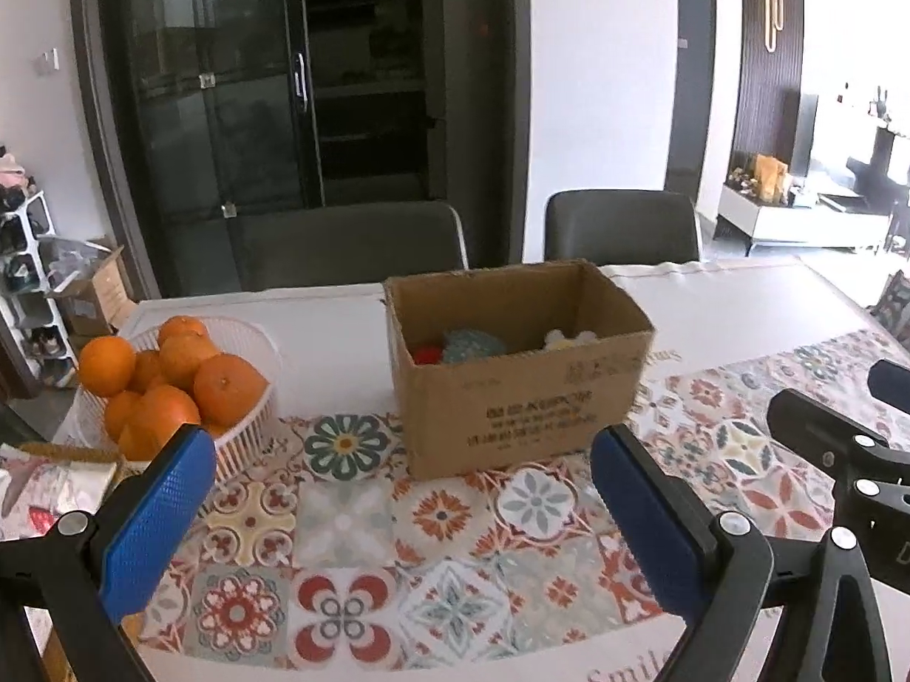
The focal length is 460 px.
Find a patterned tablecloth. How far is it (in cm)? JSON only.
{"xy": [350, 536], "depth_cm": 38.0}
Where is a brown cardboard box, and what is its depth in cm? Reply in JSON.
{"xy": [520, 389], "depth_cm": 37.4}
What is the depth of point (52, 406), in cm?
151.5
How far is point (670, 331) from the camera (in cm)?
61.1
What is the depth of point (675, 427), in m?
0.455
